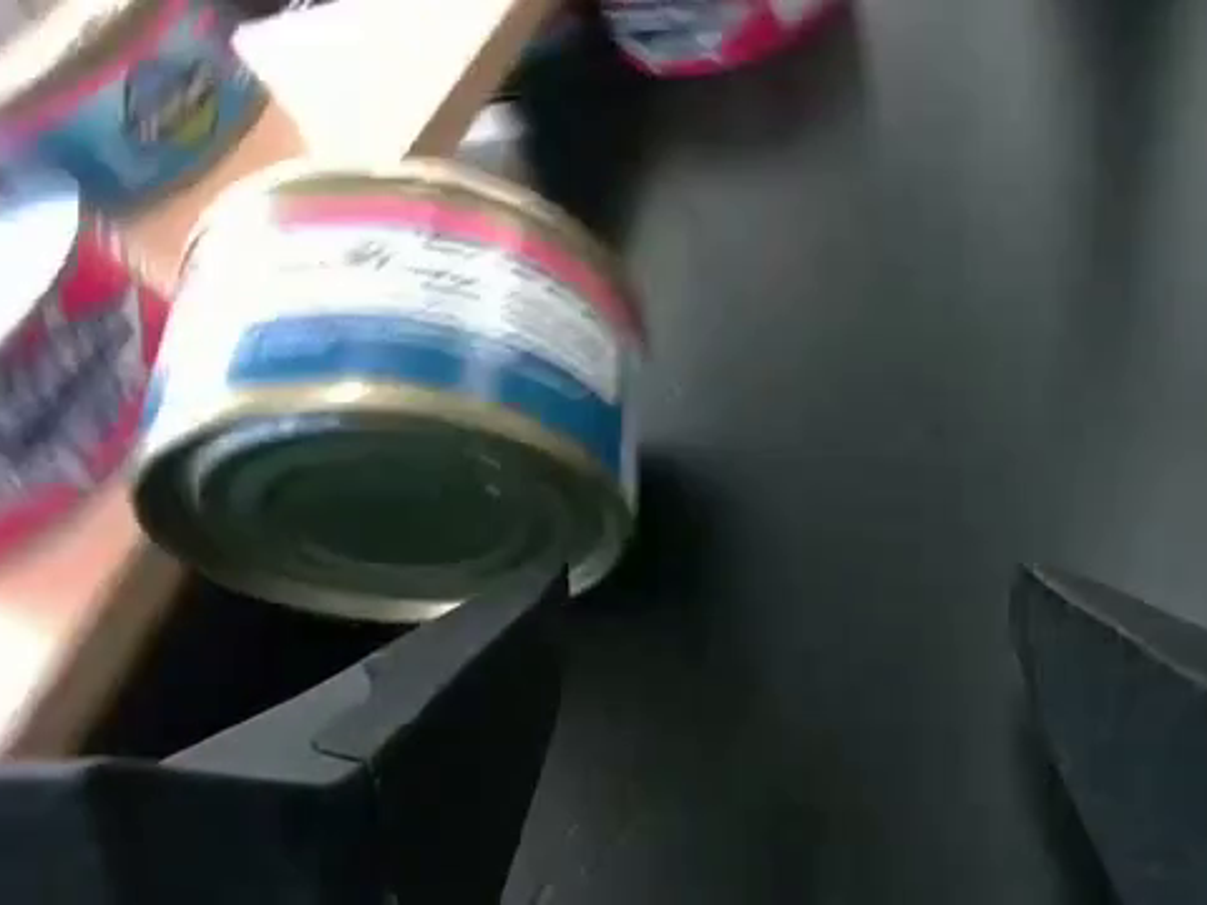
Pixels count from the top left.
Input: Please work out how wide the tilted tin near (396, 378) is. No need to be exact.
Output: Around 69 millimetres, I'd say.
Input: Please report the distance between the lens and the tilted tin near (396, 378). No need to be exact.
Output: The tilted tin near (396, 378) sits about 113 millimetres away.
